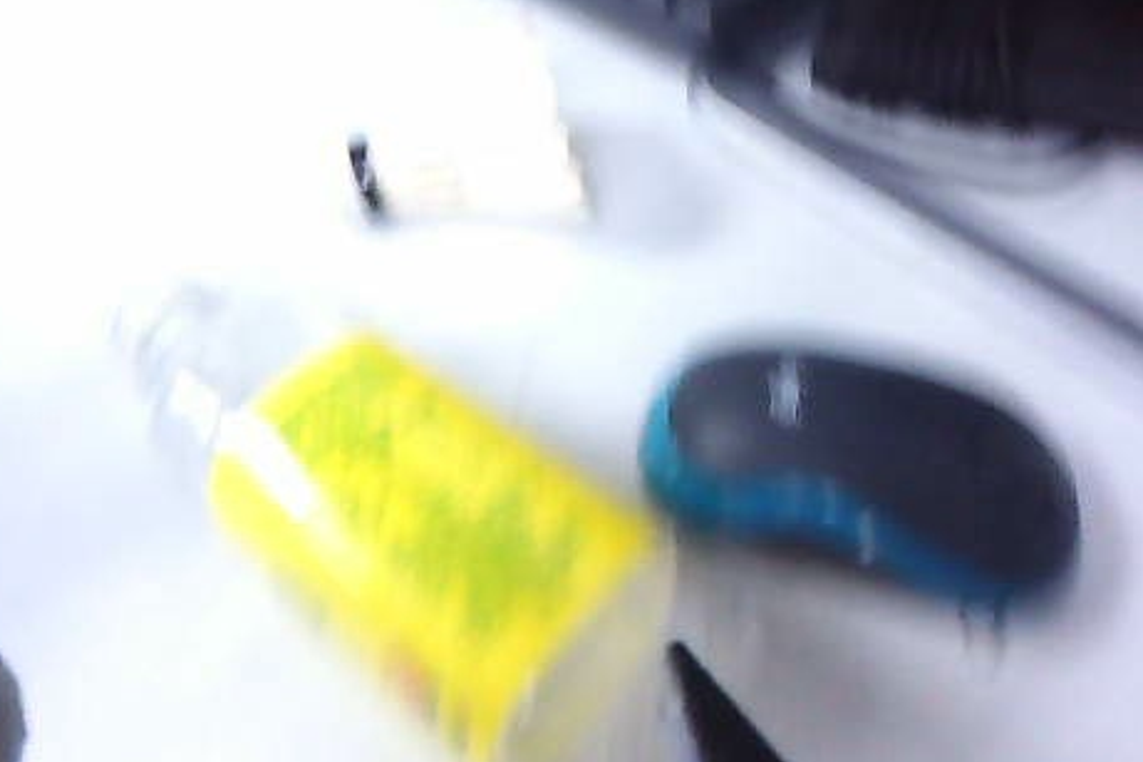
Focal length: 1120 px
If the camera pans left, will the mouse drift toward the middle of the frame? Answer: no
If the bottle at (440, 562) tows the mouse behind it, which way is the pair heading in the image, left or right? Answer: left
